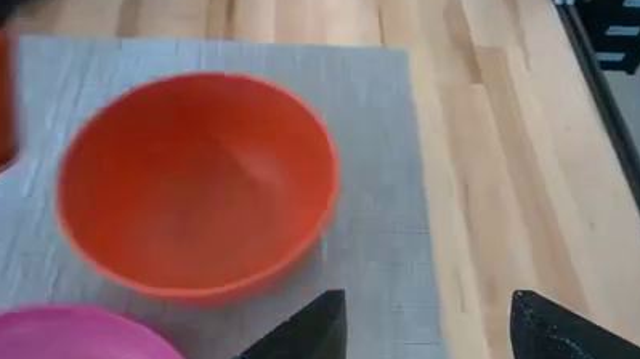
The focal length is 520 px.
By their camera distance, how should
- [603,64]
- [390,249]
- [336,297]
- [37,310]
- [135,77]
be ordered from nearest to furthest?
1. [336,297]
2. [37,310]
3. [390,249]
4. [135,77]
5. [603,64]

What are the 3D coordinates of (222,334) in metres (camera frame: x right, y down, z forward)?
(-0.058, 0.094, 0.317)

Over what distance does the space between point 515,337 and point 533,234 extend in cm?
28.6

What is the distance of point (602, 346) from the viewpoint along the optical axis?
71 mm

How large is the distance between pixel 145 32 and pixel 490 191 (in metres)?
0.312

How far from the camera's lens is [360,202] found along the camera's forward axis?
0.372 m

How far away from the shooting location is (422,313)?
325mm

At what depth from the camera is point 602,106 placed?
0.436m

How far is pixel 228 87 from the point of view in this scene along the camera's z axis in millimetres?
346

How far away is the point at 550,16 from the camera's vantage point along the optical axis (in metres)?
0.497

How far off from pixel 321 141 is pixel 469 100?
0.175m

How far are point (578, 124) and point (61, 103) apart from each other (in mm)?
409

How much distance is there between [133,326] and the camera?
11.66 inches

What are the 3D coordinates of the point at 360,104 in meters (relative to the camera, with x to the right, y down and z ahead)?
(0.034, -0.059, 0.424)

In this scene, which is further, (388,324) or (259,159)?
(259,159)

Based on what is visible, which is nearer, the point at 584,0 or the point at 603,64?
the point at 584,0

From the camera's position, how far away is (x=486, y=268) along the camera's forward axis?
0.343 m
